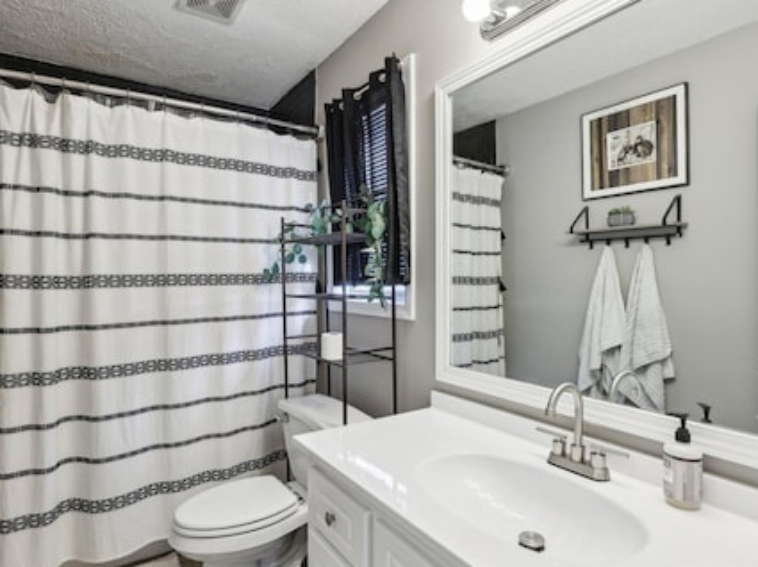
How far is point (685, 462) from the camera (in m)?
0.875
